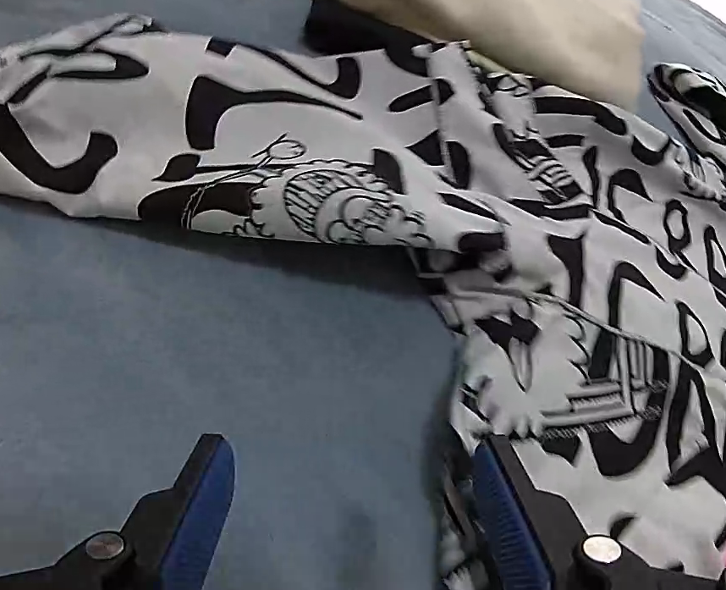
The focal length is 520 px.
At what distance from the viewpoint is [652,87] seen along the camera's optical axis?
1.708ft

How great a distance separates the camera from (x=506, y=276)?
0.796ft

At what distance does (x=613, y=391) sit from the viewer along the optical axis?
24.1cm

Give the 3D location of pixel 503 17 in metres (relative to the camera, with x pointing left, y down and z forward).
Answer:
(-0.113, -0.221, 0.363)

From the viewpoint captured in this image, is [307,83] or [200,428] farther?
[307,83]

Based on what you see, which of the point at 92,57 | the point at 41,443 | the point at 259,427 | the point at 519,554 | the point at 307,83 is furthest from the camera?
the point at 307,83

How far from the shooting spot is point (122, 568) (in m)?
0.07

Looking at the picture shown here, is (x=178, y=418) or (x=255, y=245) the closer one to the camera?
(x=178, y=418)

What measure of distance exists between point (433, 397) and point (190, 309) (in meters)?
0.11

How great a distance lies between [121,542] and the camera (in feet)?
0.24

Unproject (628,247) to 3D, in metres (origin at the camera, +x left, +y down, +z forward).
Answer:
(-0.172, -0.032, 0.307)

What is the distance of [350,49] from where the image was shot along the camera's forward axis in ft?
1.23

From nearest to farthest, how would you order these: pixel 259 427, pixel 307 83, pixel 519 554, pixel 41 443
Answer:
pixel 519 554 < pixel 41 443 < pixel 259 427 < pixel 307 83

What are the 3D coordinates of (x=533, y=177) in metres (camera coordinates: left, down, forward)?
(-0.107, -0.074, 0.310)

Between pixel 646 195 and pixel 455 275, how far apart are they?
24.2cm

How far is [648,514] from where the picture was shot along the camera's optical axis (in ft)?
0.66

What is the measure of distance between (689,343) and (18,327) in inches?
13.61

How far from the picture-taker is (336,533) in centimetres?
16.8

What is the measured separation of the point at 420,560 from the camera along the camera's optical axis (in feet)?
0.55

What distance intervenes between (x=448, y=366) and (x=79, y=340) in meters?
0.15

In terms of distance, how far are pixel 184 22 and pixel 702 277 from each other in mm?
443

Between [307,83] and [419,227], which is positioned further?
[307,83]

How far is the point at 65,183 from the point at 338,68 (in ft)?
0.71
